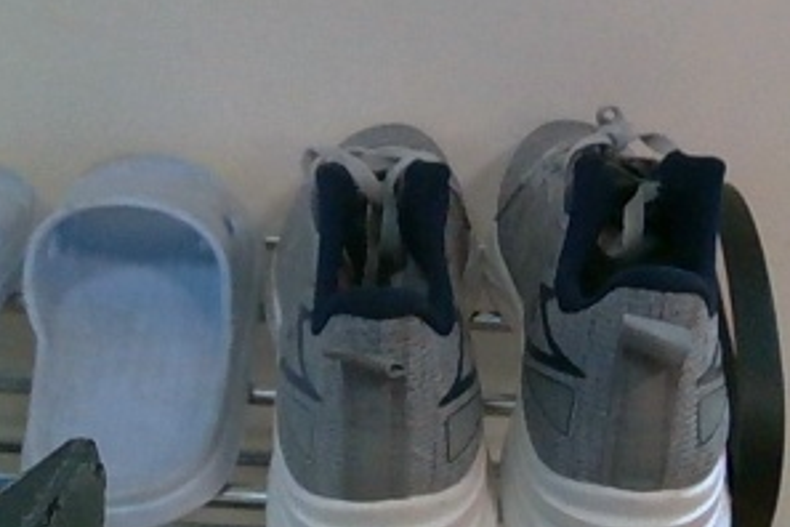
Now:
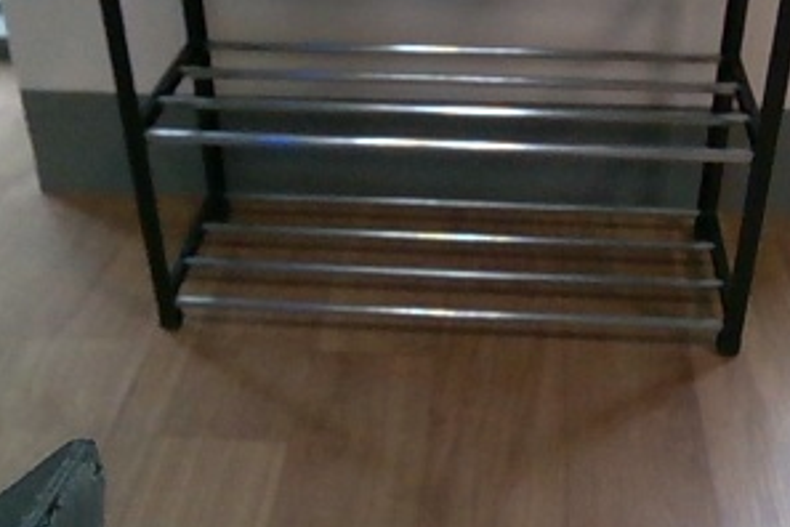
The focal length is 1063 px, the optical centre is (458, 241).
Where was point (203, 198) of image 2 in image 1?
hidden
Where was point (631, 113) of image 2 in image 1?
hidden
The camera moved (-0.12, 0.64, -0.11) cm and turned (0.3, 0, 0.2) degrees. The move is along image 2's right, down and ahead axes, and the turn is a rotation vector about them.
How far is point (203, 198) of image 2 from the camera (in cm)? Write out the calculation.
Match in image 1: hidden, so can't triangulate
Depth by eye ≈ 110.7 cm
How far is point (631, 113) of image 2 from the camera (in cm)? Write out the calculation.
Match in image 1: hidden, so can't triangulate
Depth by eye ≈ 103.9 cm
